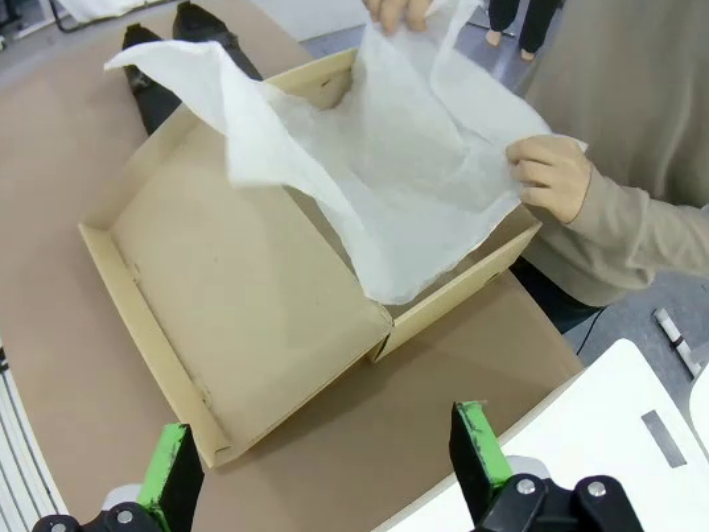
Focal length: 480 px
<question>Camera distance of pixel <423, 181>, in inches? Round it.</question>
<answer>~21 inches.</answer>
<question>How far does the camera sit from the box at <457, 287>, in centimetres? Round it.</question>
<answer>~46 centimetres.</answer>
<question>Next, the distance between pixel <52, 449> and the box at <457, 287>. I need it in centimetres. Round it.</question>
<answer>~47 centimetres.</answer>
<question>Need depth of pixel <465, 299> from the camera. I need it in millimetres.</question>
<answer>~566 millimetres.</answer>
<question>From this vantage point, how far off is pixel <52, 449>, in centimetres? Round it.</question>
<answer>~42 centimetres.</answer>
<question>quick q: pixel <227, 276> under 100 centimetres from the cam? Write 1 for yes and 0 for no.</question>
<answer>1</answer>
